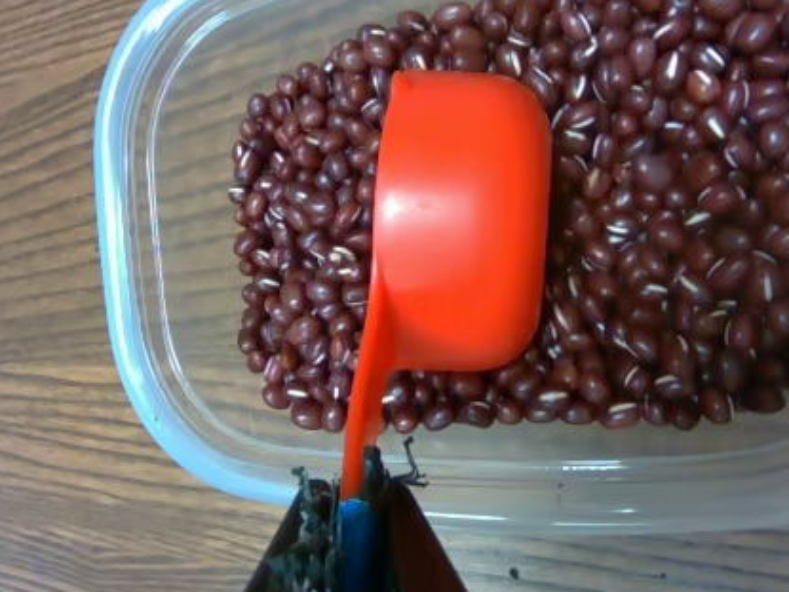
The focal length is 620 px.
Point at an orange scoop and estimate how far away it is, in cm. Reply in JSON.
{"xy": [464, 155], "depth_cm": 11.1}
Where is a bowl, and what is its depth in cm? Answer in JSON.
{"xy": [250, 14], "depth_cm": 21.0}
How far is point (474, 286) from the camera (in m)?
0.112
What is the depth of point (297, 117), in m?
0.157
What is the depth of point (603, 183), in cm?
12.5
